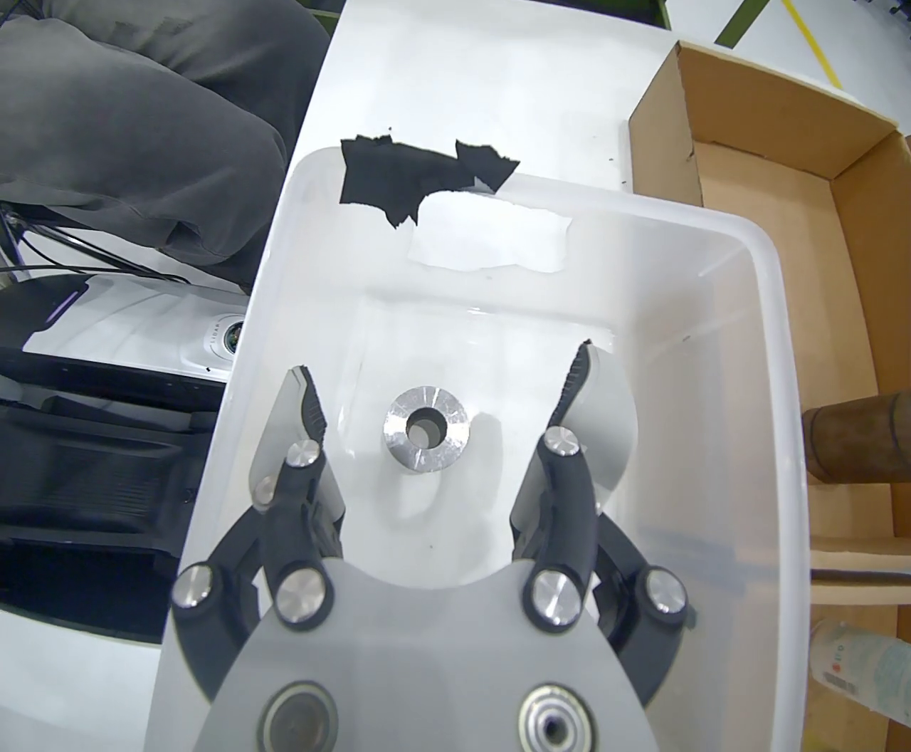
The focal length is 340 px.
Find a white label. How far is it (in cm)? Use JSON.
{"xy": [492, 231], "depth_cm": 15.8}
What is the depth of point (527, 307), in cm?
22.2
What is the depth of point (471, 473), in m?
0.199
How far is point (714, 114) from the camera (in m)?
0.253
